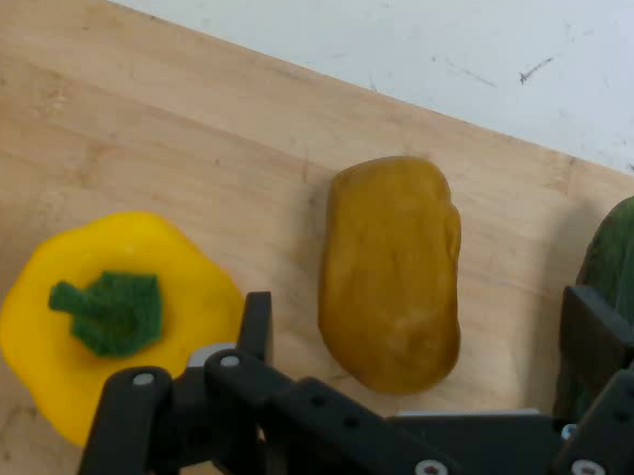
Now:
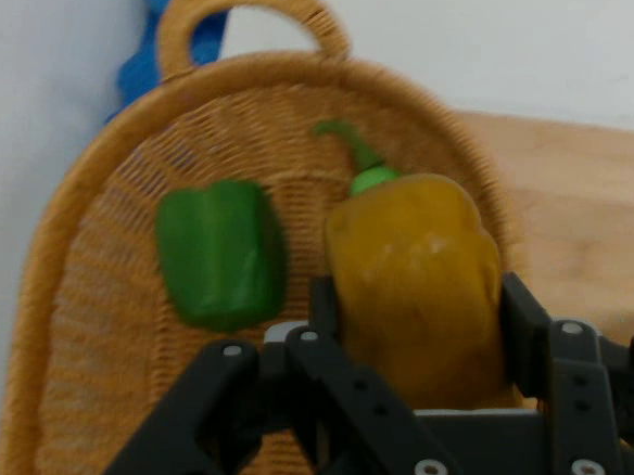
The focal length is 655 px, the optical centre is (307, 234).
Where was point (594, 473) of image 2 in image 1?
on the gripper
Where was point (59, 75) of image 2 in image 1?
out of view
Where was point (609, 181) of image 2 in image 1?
[151, 81]
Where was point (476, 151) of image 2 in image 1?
out of view
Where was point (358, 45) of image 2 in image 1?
out of view
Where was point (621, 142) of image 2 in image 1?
[178, 42]
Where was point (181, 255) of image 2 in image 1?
out of view
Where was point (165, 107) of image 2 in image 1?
out of view
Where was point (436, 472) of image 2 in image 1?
on the gripper
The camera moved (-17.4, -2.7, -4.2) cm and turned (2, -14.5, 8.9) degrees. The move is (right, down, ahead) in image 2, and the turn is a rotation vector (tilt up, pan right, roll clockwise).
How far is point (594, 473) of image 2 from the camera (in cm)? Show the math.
Match in image 1: it moves with the camera, so can't triangulate
Estimated depth ≈ 9.4 cm
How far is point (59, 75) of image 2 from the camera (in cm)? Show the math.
Match in image 1: out of view, so can't triangulate
Estimated depth ≈ 51.7 cm
